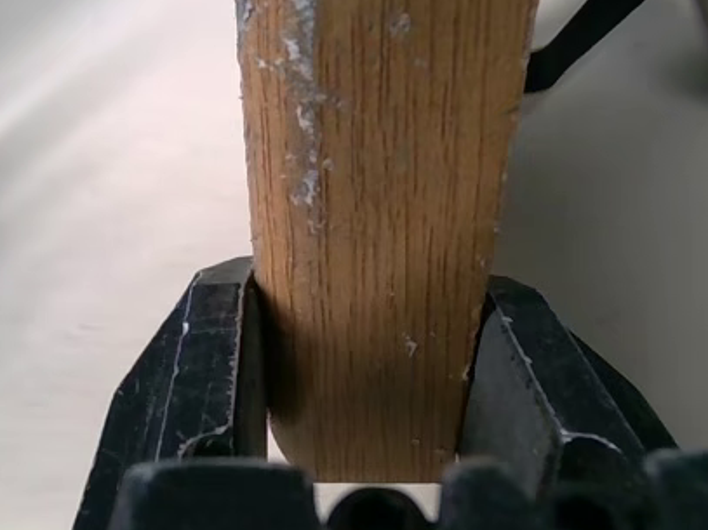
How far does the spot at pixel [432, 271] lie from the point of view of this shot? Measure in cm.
7.8 centimeters
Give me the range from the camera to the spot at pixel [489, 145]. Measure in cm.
7.2 centimeters
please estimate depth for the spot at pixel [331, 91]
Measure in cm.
6.9 centimeters
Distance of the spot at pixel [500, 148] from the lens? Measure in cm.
7.2 centimeters
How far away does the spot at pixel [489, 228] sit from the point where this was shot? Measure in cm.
7.6 centimeters
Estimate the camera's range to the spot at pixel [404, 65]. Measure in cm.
6.8 centimeters
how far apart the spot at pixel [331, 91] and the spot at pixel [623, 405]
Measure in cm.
4.3 centimeters
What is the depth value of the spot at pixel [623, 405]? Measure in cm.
7.0 centimeters
